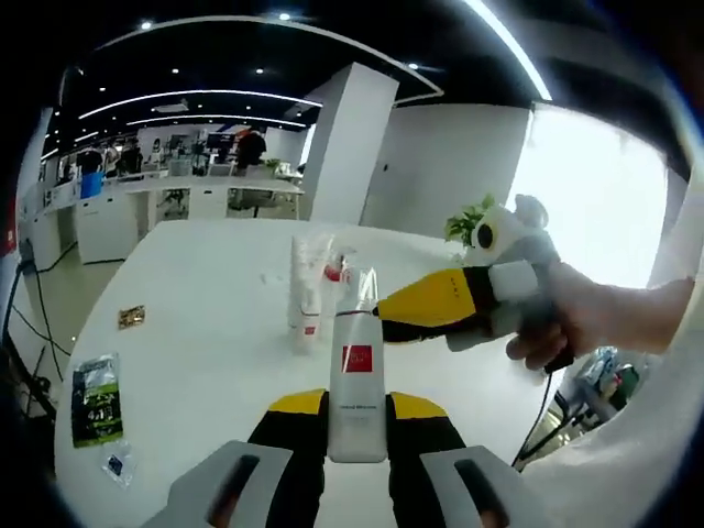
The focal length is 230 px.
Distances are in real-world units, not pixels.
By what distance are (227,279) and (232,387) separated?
0.305 meters

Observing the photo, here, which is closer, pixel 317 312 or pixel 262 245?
pixel 317 312

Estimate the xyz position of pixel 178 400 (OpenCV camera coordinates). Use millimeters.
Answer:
(-239, 149, 209)

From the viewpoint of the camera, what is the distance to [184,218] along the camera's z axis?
2.690m

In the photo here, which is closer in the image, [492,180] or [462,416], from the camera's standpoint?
[462,416]

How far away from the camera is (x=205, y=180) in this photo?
1989 millimetres

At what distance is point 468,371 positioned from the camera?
0.411 metres

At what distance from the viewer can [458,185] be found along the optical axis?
7.739ft

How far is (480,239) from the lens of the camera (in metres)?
0.191

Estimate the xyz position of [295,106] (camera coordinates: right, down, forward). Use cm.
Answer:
(-160.5, -449.8, 429.7)

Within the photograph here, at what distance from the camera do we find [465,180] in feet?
7.443

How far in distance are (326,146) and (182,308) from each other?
2509mm

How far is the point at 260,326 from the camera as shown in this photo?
0.390 m

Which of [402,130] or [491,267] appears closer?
[491,267]

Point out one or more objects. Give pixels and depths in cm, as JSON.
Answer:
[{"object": "white tube", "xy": [356, 384], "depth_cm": 9.9}]

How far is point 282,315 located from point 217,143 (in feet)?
15.797

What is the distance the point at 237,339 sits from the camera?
13.57 inches

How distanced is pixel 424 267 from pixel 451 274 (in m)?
0.805
